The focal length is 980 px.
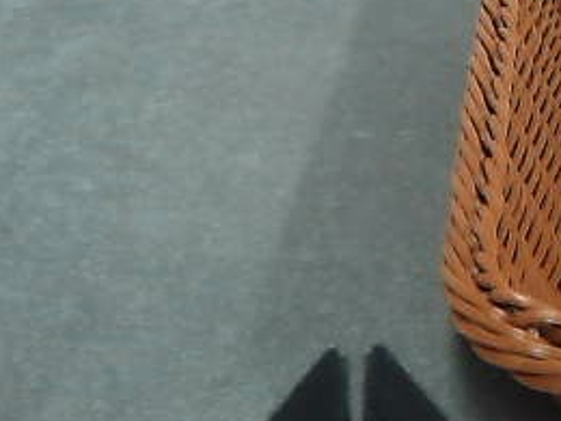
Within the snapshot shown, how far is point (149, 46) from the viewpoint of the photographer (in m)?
0.452

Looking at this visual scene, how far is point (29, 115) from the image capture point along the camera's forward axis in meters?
0.414

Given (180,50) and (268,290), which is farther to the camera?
(180,50)

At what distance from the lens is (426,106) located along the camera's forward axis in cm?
38.7

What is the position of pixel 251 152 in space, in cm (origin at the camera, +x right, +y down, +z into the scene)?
(-1.1, -2.2, 37.5)

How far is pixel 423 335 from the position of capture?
0.947 ft

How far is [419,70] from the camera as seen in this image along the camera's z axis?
41.1cm

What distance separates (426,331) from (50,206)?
0.488ft

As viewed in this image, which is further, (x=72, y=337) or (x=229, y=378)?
(x=72, y=337)

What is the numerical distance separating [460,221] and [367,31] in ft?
0.745

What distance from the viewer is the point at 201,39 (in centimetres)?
45.3

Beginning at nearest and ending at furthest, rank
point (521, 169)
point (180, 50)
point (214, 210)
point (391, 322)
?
point (521, 169) < point (391, 322) < point (214, 210) < point (180, 50)

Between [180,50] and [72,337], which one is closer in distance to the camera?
[72,337]

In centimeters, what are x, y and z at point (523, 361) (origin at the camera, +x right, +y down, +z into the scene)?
(5.0, 3.1, 20.3)

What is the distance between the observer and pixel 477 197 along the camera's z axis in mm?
242

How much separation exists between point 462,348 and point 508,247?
53 millimetres

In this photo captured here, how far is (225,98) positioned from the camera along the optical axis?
409 mm

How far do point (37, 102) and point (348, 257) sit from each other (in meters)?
0.172

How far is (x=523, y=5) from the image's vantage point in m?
0.331

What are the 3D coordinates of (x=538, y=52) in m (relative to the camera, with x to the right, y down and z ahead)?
(0.088, -0.054, 0.328)

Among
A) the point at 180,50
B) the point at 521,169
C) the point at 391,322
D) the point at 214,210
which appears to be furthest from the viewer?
the point at 180,50

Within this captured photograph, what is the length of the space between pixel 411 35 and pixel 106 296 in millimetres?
195

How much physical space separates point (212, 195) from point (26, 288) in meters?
0.071
